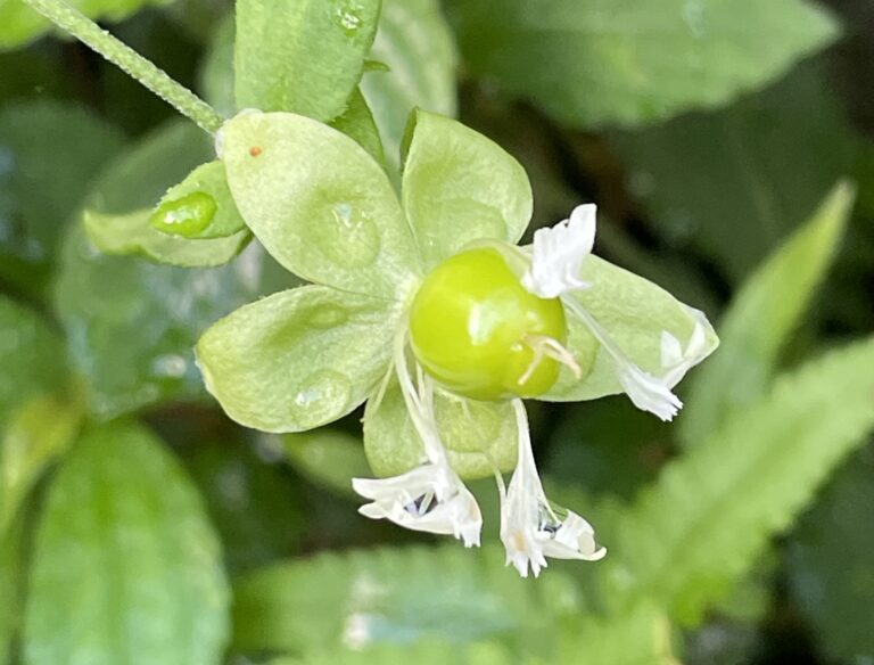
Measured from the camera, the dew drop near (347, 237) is 9 cm away.
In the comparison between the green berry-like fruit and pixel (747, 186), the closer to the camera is the green berry-like fruit.
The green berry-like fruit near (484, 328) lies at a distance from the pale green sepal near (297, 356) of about 1 cm.
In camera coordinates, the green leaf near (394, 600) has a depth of 14 cm.
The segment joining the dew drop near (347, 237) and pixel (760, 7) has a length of 7 cm.
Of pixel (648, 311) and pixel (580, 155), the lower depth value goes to pixel (648, 311).
